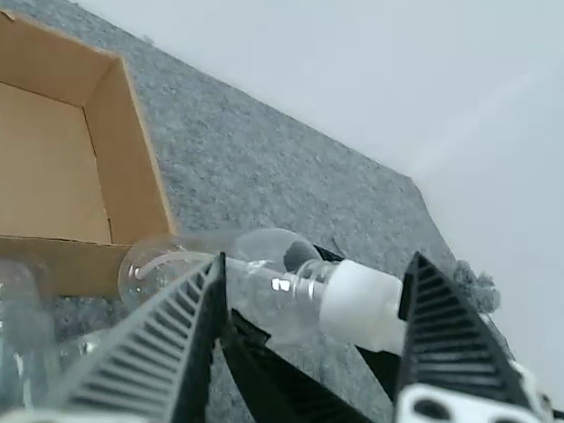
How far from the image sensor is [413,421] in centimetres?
7.2

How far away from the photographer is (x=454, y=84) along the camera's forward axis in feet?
2.389

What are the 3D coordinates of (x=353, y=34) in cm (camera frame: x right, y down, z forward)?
(9.4, -23.2, 60.1)

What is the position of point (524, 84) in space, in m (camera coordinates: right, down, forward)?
(0.397, -0.208, 0.751)

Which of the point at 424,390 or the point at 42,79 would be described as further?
the point at 42,79

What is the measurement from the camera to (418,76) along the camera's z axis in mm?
693

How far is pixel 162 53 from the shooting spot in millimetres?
541

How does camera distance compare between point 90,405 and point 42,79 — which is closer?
point 90,405

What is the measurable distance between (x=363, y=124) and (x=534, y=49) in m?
0.283

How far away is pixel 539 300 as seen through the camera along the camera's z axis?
690 millimetres

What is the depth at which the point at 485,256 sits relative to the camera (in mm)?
764

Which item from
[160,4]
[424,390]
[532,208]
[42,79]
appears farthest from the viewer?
[532,208]

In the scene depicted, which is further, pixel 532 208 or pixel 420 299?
pixel 532 208

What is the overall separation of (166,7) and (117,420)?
20.28 inches

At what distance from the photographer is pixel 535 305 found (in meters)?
0.692

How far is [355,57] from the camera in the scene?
0.631 m

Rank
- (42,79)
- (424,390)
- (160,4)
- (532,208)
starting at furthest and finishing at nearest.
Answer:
(532,208) → (160,4) → (42,79) → (424,390)

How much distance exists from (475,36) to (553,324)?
0.433m

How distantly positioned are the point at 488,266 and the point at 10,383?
2.399ft

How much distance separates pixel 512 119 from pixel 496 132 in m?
0.031

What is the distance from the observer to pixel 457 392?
7.7 centimetres

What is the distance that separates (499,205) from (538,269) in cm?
11.9

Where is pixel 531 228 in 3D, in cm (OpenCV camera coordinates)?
(39.0, 2.6, 71.7)
